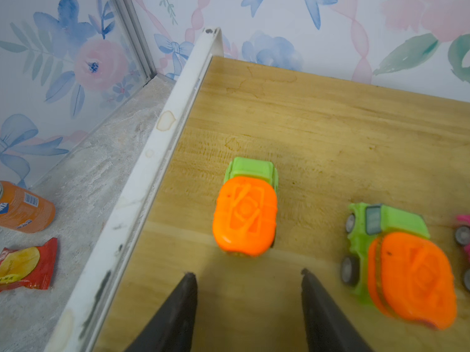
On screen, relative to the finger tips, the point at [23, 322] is lower.
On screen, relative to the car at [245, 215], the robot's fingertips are lower.
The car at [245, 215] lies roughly 3 centimeters from the fingertips.
